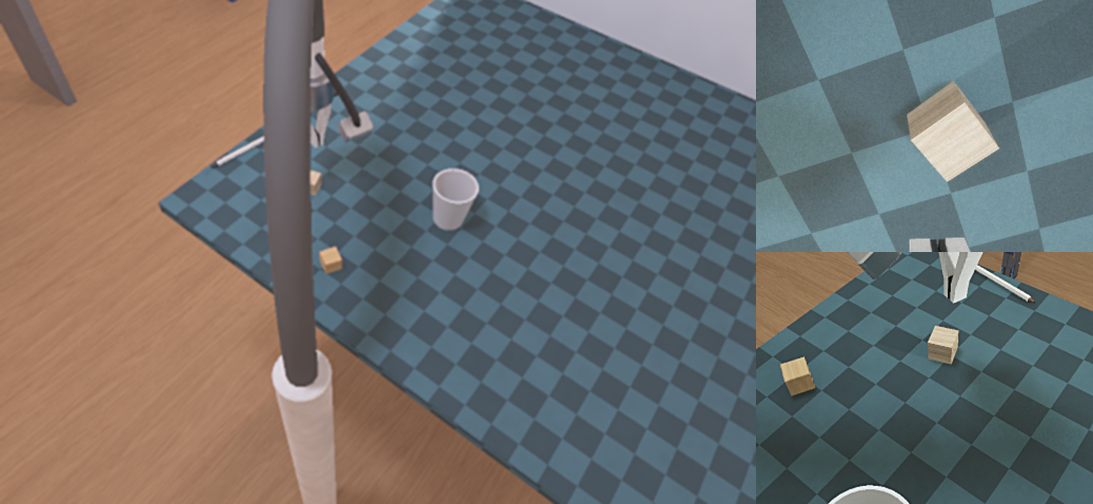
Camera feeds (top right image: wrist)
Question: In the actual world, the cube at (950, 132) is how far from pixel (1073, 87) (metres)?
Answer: 0.079 metres.

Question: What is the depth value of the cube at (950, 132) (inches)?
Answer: 7.8 inches.

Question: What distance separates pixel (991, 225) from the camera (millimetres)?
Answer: 266 millimetres.

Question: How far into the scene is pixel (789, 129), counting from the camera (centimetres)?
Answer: 22.2 centimetres.

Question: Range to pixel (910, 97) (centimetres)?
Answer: 22.1 centimetres.

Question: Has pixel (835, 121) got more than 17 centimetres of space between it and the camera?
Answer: Yes.

